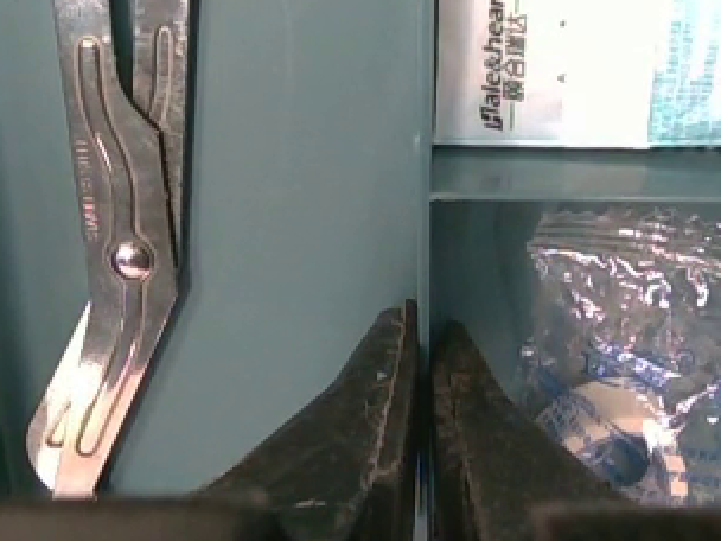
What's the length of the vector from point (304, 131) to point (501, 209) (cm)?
3
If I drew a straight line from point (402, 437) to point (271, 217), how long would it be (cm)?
5
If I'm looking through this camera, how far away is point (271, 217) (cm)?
14
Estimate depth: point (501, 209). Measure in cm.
14
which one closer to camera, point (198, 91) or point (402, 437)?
point (402, 437)
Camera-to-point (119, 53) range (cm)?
13
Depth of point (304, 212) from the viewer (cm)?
14
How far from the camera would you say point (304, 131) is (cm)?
14
